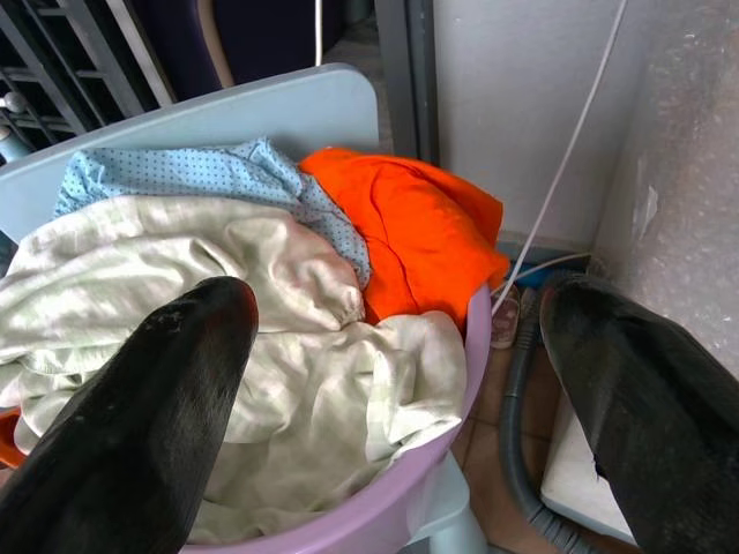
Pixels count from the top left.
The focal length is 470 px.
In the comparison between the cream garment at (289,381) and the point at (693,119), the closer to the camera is the point at (693,119).
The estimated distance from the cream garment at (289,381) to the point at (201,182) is one hundred ninety-eight millimetres.
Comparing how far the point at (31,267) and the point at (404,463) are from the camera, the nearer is the point at (404,463).
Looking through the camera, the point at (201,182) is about three hundred ninety-seven millimetres away.
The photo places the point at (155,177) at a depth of three hundred ninety-one millimetres.
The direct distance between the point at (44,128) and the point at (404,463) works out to one thousand three hundred fifty-four millimetres.
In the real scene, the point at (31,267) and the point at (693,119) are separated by four hundred forty millimetres, point to point.
